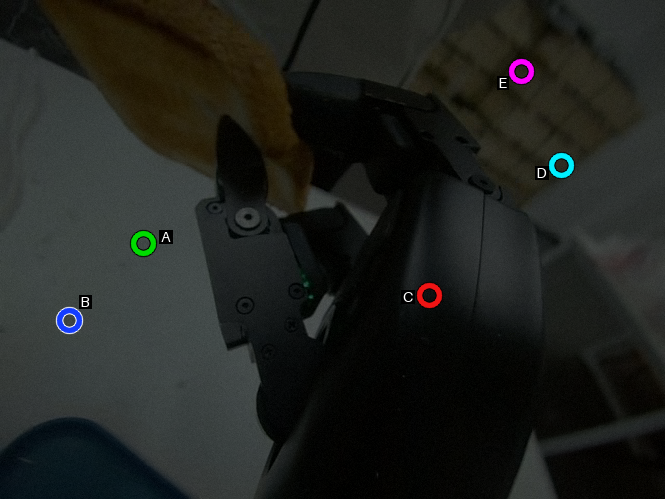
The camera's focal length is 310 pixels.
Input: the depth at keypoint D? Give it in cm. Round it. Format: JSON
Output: {"estimate_cm": 285}
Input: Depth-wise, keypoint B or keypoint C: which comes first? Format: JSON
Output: {"estimate": "keypoint C"}
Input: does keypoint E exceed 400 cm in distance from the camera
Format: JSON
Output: {"estimate": false}
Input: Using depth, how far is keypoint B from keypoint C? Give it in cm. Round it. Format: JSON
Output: {"estimate_cm": 28}
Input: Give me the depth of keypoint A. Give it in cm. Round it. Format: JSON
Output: {"estimate_cm": 31}
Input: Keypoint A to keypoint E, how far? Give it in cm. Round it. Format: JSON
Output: {"estimate_cm": 292}
